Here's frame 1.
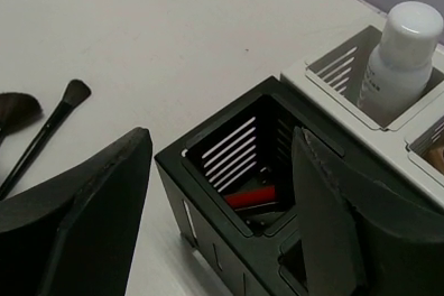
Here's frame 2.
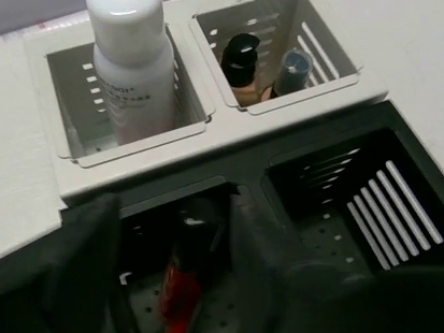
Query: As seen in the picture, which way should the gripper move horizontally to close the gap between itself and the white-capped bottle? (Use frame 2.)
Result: Left.
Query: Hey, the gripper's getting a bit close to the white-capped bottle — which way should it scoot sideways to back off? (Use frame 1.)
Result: Left.
